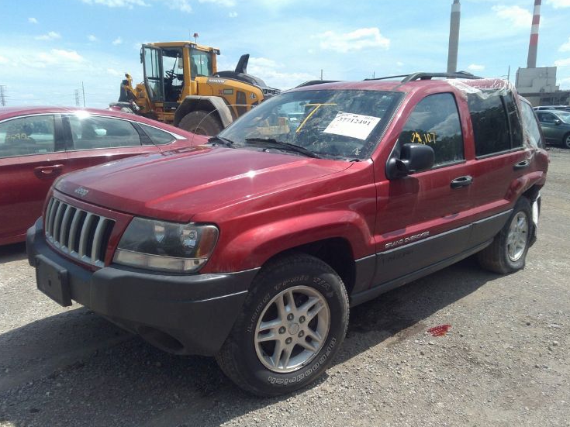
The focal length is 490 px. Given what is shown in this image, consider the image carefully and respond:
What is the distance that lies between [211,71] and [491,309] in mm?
12423

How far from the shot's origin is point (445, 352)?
3.31 meters

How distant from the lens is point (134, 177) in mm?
2860

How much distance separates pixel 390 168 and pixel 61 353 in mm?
2461

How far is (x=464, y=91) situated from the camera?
401cm

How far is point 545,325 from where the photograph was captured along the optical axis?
371cm

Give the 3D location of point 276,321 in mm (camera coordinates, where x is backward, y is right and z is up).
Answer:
(-2703, -47, -601)

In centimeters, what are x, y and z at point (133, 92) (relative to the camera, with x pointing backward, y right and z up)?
(-1602, -488, 388)

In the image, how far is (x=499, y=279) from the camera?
15.6 ft

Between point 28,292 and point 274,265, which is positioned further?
point 28,292

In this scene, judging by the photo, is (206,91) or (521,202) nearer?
(521,202)

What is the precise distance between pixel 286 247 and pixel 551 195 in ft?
27.7

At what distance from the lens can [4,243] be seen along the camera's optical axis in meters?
4.92

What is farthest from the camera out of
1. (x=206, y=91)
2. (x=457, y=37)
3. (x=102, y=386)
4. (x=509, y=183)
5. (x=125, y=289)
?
(x=457, y=37)

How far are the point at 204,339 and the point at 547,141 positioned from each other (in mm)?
20797

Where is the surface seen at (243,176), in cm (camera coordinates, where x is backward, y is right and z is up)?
(-274, -23, 21)

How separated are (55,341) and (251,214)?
1896mm

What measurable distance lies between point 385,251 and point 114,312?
5.53 feet

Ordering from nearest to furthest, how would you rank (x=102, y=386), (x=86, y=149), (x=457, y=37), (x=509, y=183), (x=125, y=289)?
(x=125, y=289)
(x=102, y=386)
(x=509, y=183)
(x=86, y=149)
(x=457, y=37)

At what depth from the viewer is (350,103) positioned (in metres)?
3.59

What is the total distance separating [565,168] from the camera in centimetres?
1334

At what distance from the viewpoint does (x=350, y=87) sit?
150 inches
